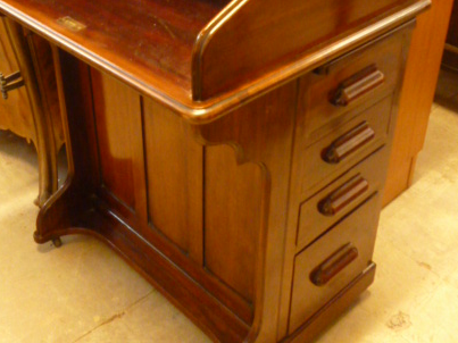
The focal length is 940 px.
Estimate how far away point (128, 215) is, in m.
1.944
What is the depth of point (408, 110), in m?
1.992
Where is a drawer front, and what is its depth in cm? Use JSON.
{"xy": [333, 261], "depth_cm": 168.9}
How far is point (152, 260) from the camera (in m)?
1.876
